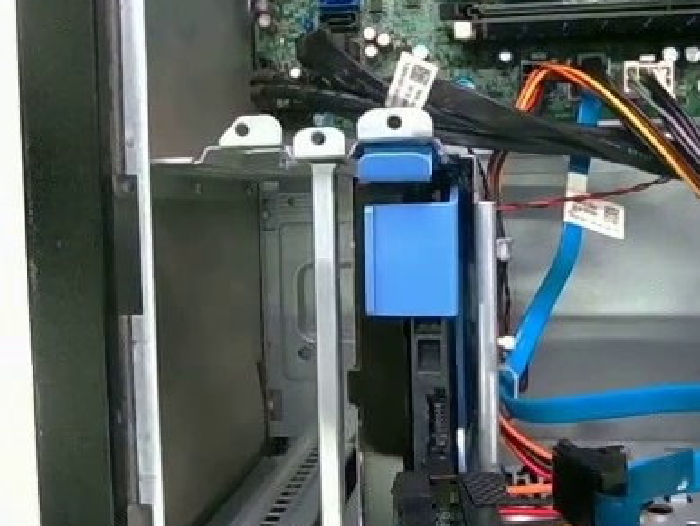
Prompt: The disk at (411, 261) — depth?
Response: Approximately 16.6 cm

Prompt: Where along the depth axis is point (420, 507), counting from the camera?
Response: Approximately 14.4 cm

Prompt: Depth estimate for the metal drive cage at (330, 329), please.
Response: Approximately 17.4 cm

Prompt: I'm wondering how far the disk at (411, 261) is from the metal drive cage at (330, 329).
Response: Approximately 2.6 cm

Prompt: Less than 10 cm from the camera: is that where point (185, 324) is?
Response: No

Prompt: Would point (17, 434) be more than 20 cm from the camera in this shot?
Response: Yes

